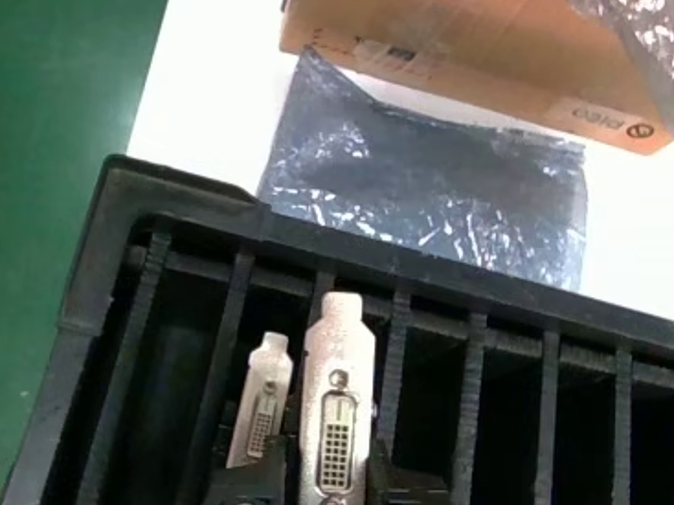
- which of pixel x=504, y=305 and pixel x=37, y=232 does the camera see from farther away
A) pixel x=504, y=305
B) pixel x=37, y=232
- B) pixel x=37, y=232
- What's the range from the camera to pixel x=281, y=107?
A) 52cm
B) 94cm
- A) 52cm
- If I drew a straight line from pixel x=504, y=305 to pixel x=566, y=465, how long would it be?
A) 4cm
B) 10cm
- B) 10cm
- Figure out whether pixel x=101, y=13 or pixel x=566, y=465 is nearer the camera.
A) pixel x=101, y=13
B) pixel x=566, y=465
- B) pixel x=566, y=465
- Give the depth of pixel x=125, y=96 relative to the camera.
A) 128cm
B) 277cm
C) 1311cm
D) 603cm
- A) 128cm
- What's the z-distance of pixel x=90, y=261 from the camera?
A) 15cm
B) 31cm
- B) 31cm
